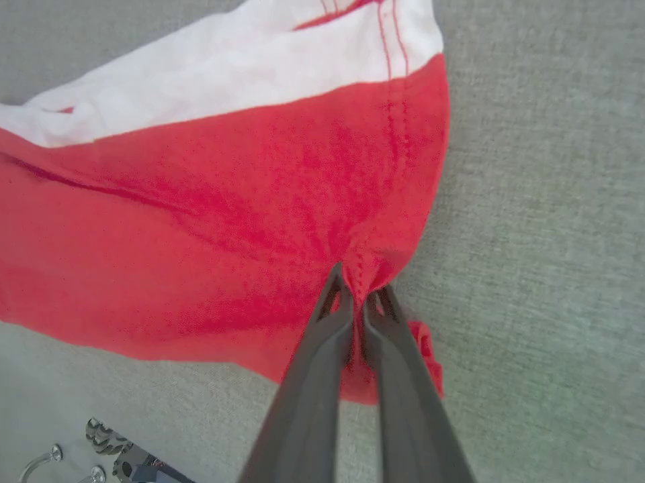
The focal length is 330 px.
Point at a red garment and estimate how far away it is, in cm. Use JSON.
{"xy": [216, 228], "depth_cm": 13.1}
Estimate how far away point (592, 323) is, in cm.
8.9
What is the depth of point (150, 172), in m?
0.135
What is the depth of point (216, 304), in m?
0.131
